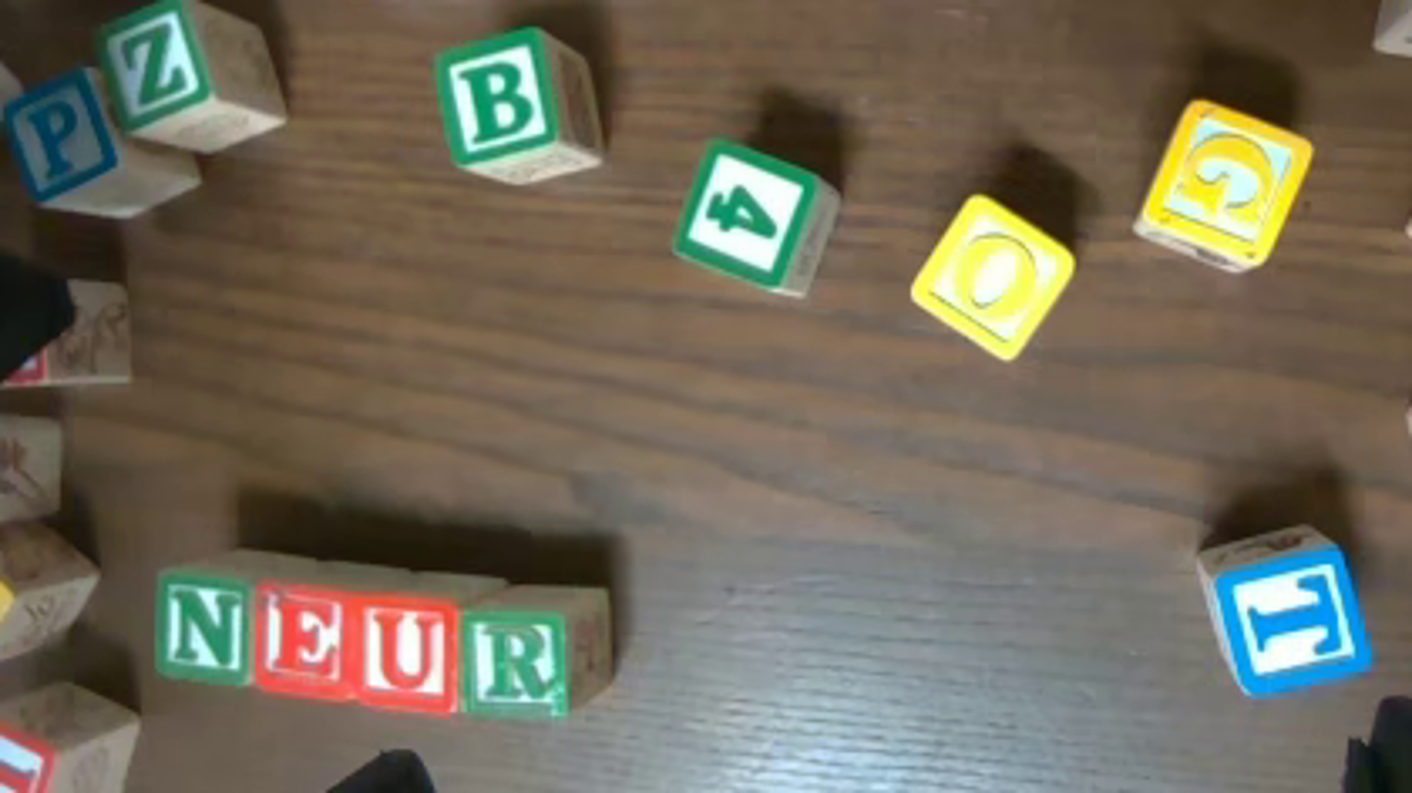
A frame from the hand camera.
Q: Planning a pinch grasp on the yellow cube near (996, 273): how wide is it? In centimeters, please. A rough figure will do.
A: Just about 3 cm.
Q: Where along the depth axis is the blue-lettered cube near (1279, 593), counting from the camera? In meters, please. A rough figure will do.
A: The blue-lettered cube near (1279, 593) sits about 0.25 m away.
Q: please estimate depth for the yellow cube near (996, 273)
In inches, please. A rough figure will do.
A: Somewhere near 10 in.
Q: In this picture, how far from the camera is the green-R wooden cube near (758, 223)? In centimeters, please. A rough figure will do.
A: About 27 cm from the camera.
